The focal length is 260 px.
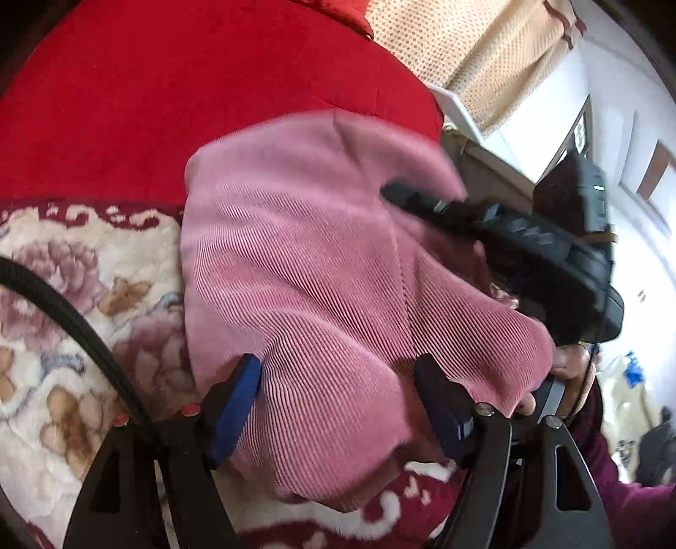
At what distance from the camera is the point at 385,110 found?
0.496 m

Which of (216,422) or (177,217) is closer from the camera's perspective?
(216,422)

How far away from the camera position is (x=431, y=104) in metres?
0.606

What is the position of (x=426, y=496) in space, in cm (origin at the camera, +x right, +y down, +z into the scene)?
(7.8, 17.9, 16.4)

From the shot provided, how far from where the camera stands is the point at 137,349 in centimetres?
14.8

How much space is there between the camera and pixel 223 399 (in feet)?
0.260

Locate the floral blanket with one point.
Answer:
(84,304)

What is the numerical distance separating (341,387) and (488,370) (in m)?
0.070

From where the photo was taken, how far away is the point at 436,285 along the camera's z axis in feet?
0.404

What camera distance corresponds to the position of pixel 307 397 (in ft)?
0.316

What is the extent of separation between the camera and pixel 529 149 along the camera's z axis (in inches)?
55.92

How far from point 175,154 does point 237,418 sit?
38.7 cm

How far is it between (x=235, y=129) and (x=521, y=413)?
479 mm

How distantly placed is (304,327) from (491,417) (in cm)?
8.4

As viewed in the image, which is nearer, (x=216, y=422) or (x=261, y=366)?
(x=216, y=422)

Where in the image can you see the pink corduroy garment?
(321, 287)

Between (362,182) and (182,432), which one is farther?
(362,182)

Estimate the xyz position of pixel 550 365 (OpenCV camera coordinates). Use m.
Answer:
(0.113, 0.039, 0.098)

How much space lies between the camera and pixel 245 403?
0.090m
